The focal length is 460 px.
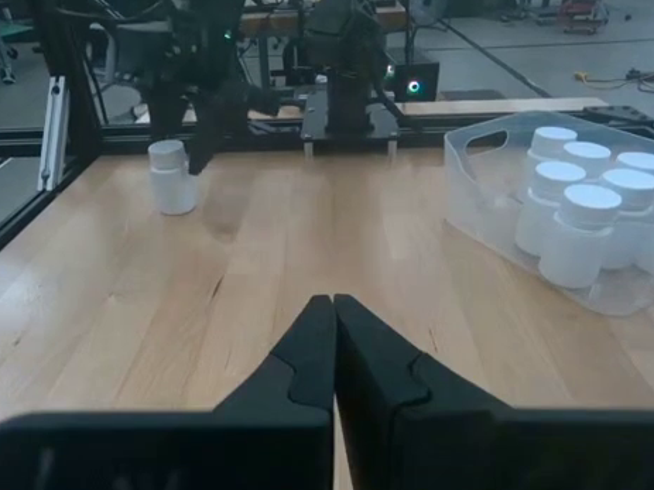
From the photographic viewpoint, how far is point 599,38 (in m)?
4.425

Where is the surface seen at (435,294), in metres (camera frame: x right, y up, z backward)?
(0.083, -0.038, -0.366)

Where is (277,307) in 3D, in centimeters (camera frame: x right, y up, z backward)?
(-3.9, -4.8, -35.3)

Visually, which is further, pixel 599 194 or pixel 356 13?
pixel 356 13

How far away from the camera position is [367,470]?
0.078 meters

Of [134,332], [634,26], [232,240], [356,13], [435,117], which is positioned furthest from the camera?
[634,26]

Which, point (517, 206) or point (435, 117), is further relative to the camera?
point (435, 117)

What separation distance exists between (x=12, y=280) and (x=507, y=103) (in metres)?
0.723

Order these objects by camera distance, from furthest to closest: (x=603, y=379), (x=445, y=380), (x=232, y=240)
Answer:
(x=232, y=240) → (x=603, y=379) → (x=445, y=380)

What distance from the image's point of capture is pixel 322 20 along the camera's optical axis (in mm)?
537

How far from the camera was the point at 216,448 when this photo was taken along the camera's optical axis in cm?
3.4

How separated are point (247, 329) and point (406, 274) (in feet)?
0.454

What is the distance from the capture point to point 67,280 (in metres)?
0.384

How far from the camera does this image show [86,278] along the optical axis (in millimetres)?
384

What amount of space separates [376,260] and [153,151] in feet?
0.794

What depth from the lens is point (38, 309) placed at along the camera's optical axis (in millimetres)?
351

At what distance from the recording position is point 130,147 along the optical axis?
0.611 metres

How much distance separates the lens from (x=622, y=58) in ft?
12.654

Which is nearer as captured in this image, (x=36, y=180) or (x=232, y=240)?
(x=232, y=240)

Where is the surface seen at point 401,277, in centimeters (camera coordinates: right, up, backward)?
(6.0, -2.6, -38.3)

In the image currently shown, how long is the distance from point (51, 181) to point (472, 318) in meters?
0.490

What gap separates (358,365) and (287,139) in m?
0.551

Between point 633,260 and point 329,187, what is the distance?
11.26 inches
